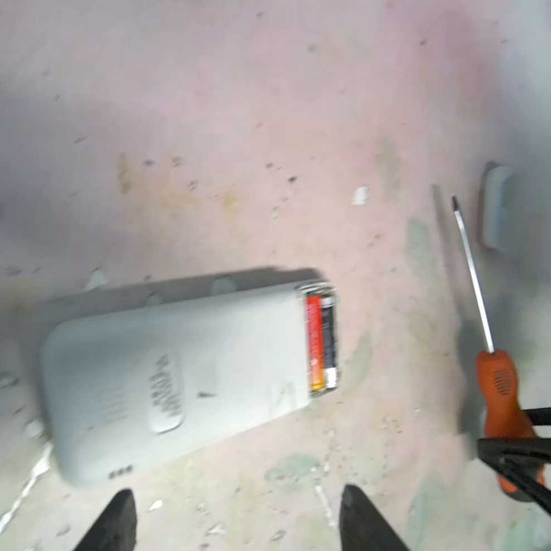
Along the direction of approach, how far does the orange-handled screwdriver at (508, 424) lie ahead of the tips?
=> 11.3 cm
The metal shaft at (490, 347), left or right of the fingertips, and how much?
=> right by 18.5 cm
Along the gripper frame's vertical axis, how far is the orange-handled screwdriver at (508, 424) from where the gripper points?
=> down by 9.3 cm
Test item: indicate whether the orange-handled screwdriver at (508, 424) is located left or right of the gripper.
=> right
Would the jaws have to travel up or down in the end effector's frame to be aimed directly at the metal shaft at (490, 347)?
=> down
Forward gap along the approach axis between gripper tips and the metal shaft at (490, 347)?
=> 15.8 cm
